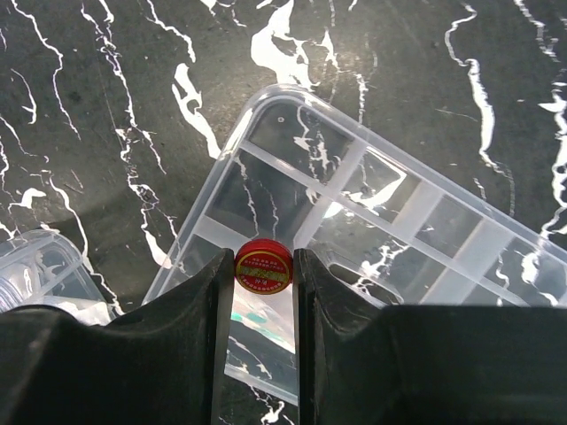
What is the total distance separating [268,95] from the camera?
18.1 centimetres

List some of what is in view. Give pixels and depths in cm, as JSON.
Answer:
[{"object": "small red round tin", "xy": [263, 267], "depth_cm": 14.6}]

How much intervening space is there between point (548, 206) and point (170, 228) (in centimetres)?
22.0

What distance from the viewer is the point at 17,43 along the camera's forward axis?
0.568ft

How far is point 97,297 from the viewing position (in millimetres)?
211

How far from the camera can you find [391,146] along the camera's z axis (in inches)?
7.45

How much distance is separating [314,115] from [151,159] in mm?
92

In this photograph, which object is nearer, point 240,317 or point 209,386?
point 209,386

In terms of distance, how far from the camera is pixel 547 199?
0.651 ft

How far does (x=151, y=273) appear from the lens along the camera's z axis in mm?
210

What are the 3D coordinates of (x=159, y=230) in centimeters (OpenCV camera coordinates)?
(-7.3, 0.9, 20.2)

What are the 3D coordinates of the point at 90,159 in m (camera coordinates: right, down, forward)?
(-0.106, -0.031, 0.190)

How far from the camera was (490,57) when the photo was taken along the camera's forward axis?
0.18 metres

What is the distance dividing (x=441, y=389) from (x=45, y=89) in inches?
8.62

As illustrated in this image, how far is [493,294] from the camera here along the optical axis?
215 millimetres

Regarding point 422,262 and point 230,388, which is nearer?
point 422,262

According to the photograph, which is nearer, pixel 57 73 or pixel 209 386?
pixel 209 386

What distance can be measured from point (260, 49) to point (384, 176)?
9.4 cm
